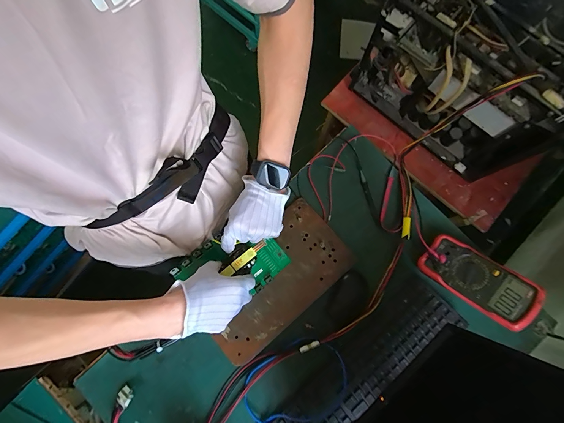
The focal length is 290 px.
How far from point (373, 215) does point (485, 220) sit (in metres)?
0.435

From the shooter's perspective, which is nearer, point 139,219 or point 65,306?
point 65,306

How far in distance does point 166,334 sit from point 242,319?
0.866 feet

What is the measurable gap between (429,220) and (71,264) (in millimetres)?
1263

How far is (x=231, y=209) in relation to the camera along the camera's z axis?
0.463 meters

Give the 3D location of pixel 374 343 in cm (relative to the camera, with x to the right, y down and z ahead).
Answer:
(19.0, 27.0, 59.6)

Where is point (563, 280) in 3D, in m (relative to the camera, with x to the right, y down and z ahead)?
(1.101, 0.270, 1.139)

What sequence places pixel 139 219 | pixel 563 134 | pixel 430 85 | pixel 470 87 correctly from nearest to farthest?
pixel 139 219
pixel 563 134
pixel 470 87
pixel 430 85

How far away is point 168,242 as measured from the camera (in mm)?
461

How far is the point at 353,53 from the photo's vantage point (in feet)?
5.147

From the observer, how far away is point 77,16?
20.6 centimetres

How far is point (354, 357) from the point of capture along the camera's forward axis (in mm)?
590

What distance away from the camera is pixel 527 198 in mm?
1491

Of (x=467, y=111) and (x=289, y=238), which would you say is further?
(x=467, y=111)

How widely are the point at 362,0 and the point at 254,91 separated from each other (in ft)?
2.584

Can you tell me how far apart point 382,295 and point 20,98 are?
24.81 inches

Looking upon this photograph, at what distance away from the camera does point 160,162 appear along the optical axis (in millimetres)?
376

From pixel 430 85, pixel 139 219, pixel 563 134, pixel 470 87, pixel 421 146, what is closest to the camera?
pixel 139 219

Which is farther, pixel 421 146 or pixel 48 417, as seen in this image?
pixel 421 146

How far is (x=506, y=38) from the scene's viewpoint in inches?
23.35

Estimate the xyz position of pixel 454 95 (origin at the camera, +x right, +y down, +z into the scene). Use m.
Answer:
(0.396, -0.266, 0.669)

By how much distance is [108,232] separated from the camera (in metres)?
0.418

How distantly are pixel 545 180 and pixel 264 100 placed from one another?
1737 mm
